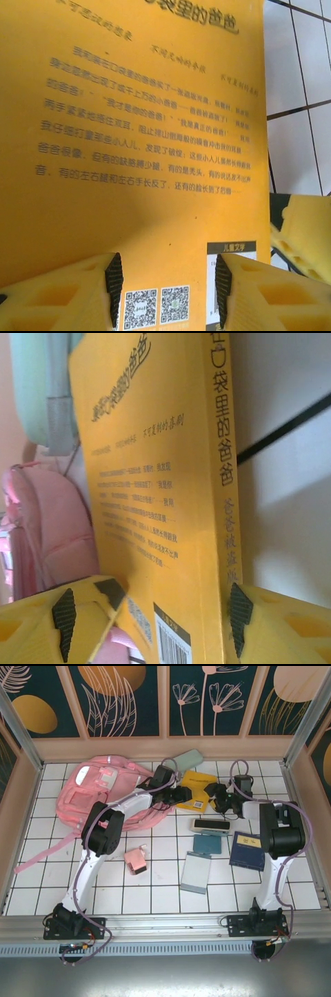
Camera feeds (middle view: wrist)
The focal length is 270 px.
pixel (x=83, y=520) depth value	0.27 metres.
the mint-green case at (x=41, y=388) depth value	0.22 metres.
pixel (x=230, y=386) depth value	0.09 metres.
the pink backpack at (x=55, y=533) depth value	0.26 metres.
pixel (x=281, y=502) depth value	0.10 metres.
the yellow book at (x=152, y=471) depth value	0.13 metres.
